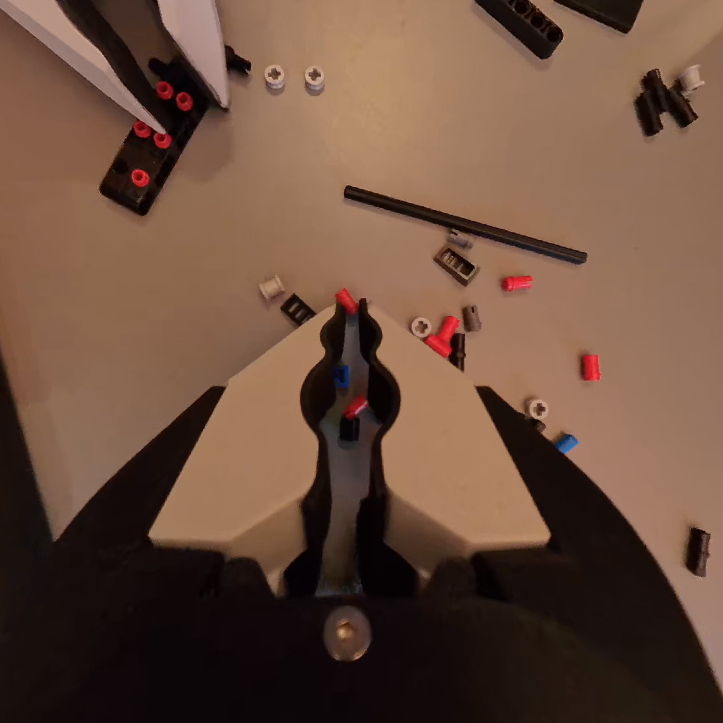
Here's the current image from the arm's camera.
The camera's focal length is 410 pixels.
More than 10 inches between the camera and the assembly at (137,185)?
(A) No
(B) Yes
(A) No
does the spot at (544,425) sit closer to the lens than the spot at (406,509) does
(A) No
(B) Yes
(A) No
What's the range from the camera to the spot at (189,284)?
(A) 6.1 inches
(B) 9.3 inches
(A) 6.1 inches
For the log: distance between the assembly at (137,185) and the spot at (234,216)?
(A) 1.4 inches
(B) 2.3 inches
(C) 3.9 inches
(D) 6.5 inches
(A) 1.4 inches
